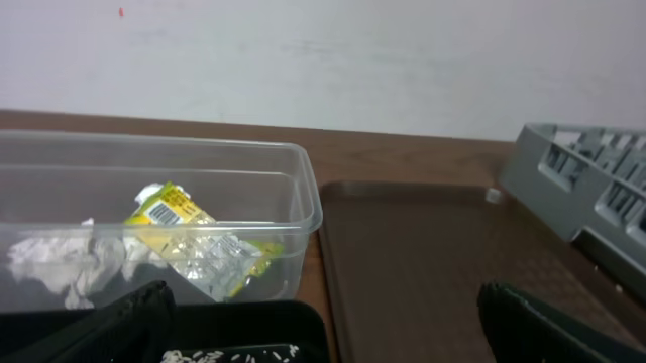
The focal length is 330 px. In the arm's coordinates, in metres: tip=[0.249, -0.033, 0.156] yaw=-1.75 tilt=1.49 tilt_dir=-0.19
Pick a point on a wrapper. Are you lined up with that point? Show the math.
Wrapper: at (192, 237)
Spot straight below the gripper: below the picture
Gap right in the picture ≈ -0.079 m
Gap up in the picture ≈ 0.107 m
Picture right, in the arm's axes = (cos(yaw), sin(yaw)) = (cos(-1.75), sin(-1.75)) = (-0.178, -0.984)
Picture up, in the arm's axes = (-sin(yaw), cos(yaw)) = (0.984, -0.178)
Move = gap right × picture right + gap up × picture up = -0.079 × (-0.178, -0.984) + 0.107 × (0.984, -0.178) = (0.119, 0.059) m
New position = tip + move = (0.249, -0.033) + (0.119, 0.059) = (0.368, 0.026) m
Distance to move = √(0.119² + 0.059²) = 0.133 m
Lined up (within 0.02 m)? 0.133 ≥ 0.02, so no
